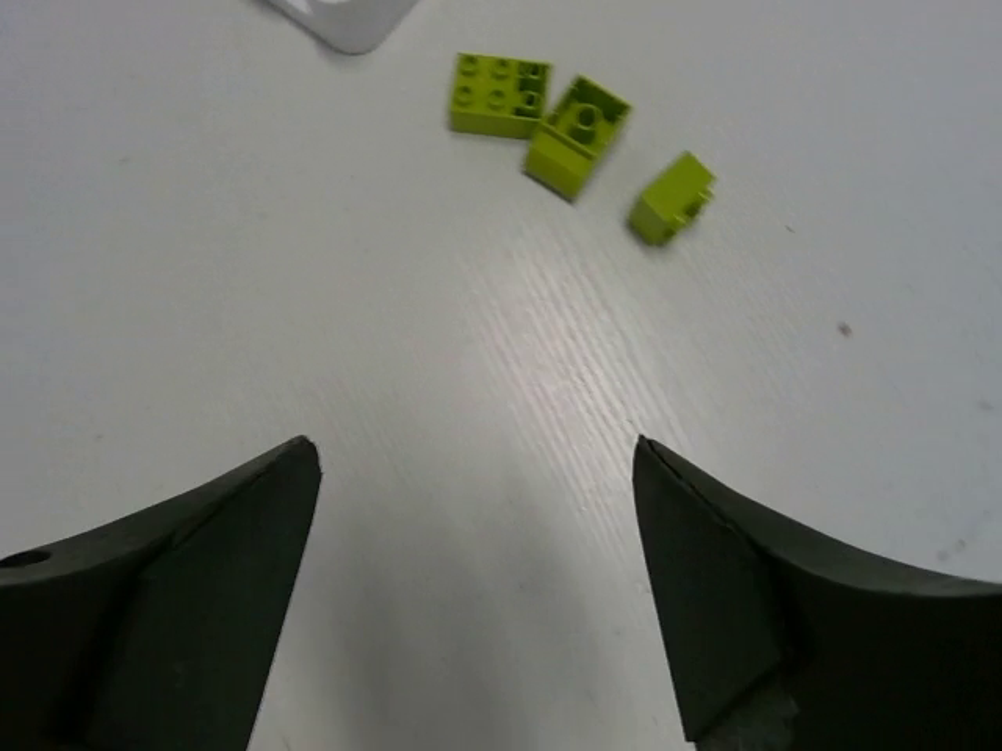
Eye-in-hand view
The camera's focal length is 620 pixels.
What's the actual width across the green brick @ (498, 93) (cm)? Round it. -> 5
